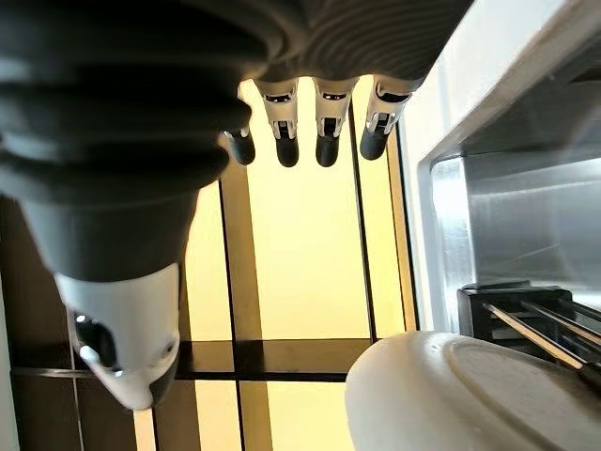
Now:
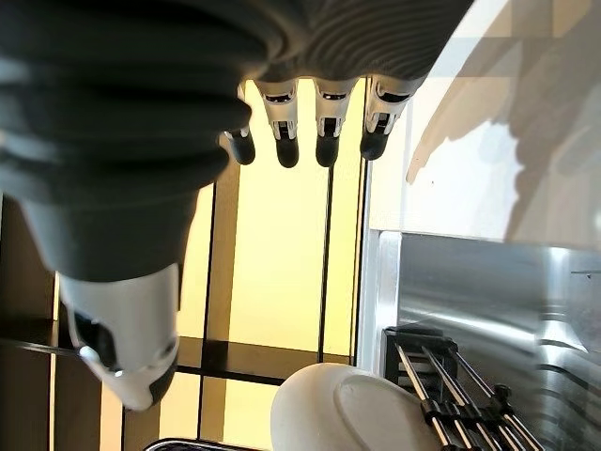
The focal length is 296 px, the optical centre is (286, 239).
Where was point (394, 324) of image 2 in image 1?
[474, 281]
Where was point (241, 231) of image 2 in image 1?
[258, 215]
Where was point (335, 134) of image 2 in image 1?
on the gripper
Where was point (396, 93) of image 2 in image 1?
on the gripper
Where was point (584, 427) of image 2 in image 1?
out of view
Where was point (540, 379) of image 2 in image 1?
out of view
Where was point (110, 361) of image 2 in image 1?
on the gripper
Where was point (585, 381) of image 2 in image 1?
out of view
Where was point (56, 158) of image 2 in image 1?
on the gripper
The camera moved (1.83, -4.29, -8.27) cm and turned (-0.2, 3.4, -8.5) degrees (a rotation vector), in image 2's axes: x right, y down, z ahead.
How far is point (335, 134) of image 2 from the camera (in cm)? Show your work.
Same point in image 1: it moves with the camera, so can't triangulate
Estimated depth ≈ 16.0 cm
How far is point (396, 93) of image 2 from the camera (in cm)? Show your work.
Same point in image 1: it moves with the camera, so can't triangulate
Estimated depth ≈ 10.5 cm
